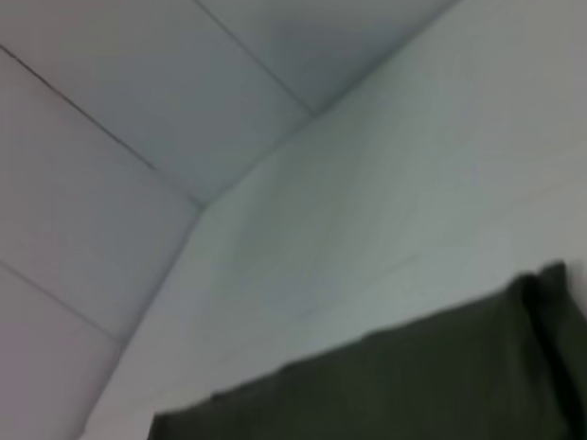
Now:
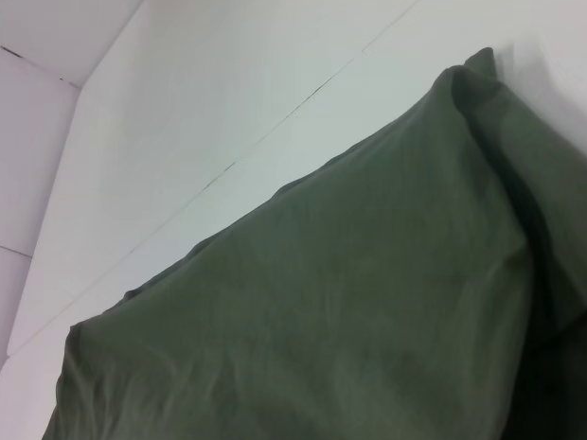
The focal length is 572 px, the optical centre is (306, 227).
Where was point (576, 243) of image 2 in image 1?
out of view
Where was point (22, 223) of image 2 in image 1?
[126, 314]
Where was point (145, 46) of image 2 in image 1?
[268, 185]
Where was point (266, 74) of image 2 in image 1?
[370, 234]
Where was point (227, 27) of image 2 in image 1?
[343, 187]
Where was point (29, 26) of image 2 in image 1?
[178, 151]
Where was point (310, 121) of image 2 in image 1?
[401, 283]
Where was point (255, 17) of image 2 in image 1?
[368, 185]
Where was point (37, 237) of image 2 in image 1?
[135, 329]
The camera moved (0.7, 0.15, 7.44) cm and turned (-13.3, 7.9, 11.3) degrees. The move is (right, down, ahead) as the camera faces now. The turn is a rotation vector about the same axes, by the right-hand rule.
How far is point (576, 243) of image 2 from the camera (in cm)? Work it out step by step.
In image 1: out of view, so can't triangulate
Depth ≈ 21.6 cm
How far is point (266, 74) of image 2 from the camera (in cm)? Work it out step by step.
In image 1: (370, 234)
Lens distortion: small
With the camera's turn undone = (370, 234) rotated by (13.3, -7.9, -11.3) degrees = (278, 95)
Shift in y = 95 - 74 = 21 px
Pixels from centre = 95 - 227 = -132 px
Depth = (focal length × move down - pixels from centre × move ahead) / shift = (572 × 0.15 - (-132) × 7.44) / 21 = (85.8 - (-982.08)) / 21 = 1067.88 / 21 = 50.9 cm
